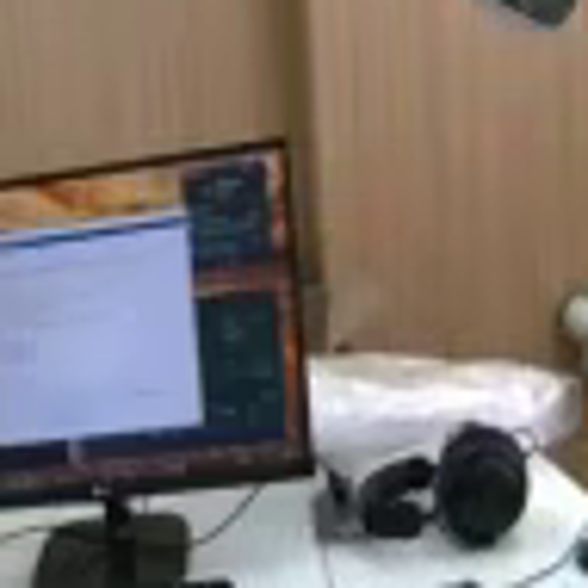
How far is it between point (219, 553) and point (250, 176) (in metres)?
0.365

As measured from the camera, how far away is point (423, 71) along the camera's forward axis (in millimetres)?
2532

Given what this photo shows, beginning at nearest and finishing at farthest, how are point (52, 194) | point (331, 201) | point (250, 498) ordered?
point (52, 194)
point (250, 498)
point (331, 201)

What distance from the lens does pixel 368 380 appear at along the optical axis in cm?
118.4

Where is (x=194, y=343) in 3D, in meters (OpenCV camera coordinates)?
(-0.124, 0.046, 1.055)

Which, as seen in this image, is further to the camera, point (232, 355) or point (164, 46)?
point (164, 46)

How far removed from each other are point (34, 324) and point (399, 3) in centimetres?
171.2

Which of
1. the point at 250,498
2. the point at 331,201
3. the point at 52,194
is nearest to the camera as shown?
the point at 52,194

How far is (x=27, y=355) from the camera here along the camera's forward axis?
104.8cm

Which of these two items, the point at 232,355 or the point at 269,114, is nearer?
the point at 232,355

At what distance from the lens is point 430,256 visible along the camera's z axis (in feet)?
8.487

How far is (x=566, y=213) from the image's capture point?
269.4 cm

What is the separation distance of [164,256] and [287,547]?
320mm

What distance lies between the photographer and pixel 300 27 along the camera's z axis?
8.388 ft

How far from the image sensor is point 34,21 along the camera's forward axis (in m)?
2.510

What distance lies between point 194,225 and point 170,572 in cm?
32.3

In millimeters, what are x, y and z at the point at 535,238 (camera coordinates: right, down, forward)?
(703, -130, 2672)

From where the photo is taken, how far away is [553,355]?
8.941 ft

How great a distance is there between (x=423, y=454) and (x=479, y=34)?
1.604 m

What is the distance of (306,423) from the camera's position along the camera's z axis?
1064mm

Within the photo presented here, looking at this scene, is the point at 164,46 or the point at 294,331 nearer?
the point at 294,331

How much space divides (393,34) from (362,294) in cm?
61.1

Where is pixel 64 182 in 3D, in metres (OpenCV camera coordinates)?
(-0.290, -0.106, 1.045)
